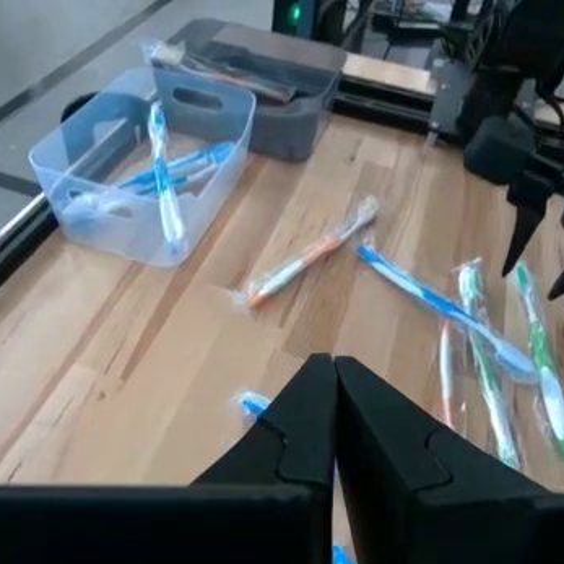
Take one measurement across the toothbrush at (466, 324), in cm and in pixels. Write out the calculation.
True size ≈ 18.5 cm
Opposite edges: (363, 244), (535, 378)
Size in the image = √((535 − 363)² + (378 − 244)²) = 218 px
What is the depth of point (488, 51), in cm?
54.9
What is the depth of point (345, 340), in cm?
42.5
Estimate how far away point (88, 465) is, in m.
0.339
